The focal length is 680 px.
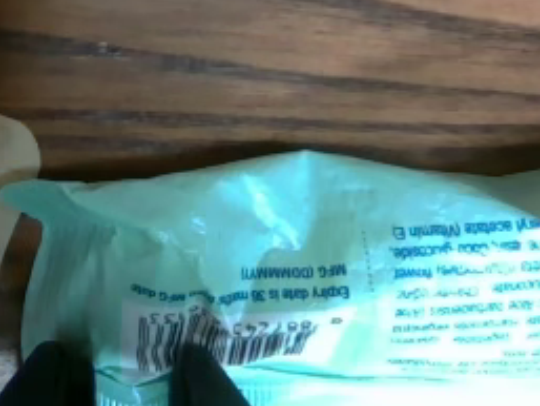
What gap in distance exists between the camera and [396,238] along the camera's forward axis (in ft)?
0.309

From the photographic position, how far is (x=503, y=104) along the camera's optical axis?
0.112 m

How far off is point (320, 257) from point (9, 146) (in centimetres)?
4.2

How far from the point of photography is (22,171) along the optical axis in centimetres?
8.1

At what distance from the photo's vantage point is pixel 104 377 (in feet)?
0.290

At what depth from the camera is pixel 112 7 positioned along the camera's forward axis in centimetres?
7.9

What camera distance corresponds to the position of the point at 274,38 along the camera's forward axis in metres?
0.091

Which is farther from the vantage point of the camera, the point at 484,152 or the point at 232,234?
the point at 484,152

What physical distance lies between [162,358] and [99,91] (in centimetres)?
3.5

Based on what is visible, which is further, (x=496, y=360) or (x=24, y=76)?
(x=496, y=360)

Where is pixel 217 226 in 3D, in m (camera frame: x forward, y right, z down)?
(0.088, -0.007, 0.003)

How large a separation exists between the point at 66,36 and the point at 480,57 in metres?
0.061

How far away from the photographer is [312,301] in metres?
0.092

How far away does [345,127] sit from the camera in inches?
4.01

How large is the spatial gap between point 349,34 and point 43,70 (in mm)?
42

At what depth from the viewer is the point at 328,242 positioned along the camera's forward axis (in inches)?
3.65

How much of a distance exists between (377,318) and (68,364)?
0.040 m

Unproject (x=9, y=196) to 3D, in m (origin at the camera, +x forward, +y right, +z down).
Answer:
(0.081, -0.032, -0.001)

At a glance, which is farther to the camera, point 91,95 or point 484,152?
point 484,152

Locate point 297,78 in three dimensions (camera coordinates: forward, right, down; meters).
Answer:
(0.095, 0.003, -0.017)
